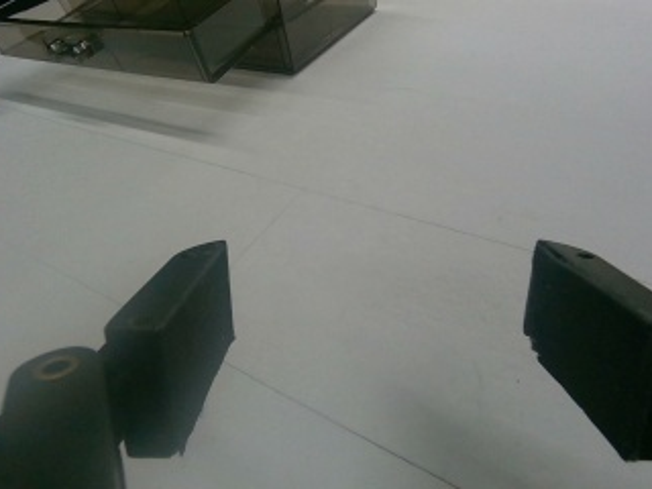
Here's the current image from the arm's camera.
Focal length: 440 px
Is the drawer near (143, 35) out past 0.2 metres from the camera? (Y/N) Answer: Y.
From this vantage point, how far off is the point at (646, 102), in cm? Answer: Approx. 22.9 centimetres.
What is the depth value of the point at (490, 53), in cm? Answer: Approx. 29.6 centimetres.
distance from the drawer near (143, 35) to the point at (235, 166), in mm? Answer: Approx. 91 millimetres.
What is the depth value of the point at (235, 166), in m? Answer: Approx. 0.245 metres.
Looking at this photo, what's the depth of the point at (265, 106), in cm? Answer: Approx. 28.8 centimetres.
